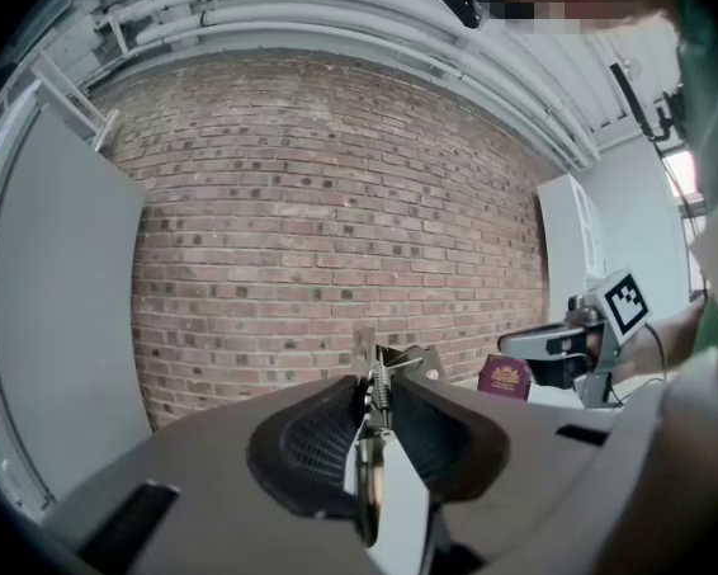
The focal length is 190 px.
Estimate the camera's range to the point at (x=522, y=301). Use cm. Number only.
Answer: 92.5
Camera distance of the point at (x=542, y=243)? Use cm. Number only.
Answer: 100.3
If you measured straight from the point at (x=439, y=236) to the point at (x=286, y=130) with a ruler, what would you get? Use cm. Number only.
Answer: 80.2
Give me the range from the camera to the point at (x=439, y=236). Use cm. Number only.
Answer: 78.0
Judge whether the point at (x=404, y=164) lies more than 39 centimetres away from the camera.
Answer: Yes
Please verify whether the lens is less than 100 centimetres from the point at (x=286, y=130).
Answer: Yes
